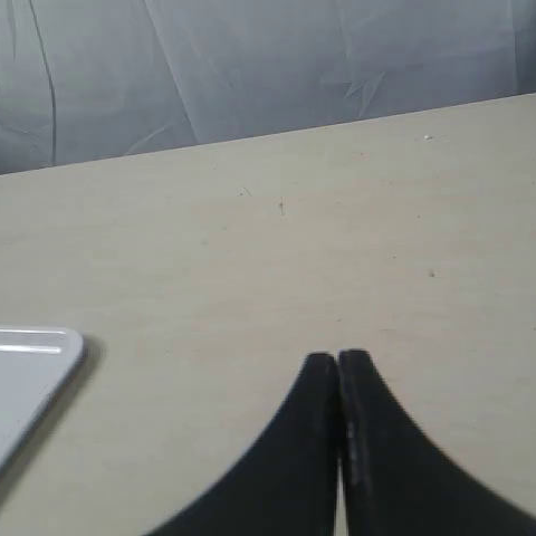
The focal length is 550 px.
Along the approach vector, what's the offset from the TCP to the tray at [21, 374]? approx. 0.240 m
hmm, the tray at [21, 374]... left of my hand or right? left
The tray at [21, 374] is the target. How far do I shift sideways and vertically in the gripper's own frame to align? 0.220 m left; 0.150 m down
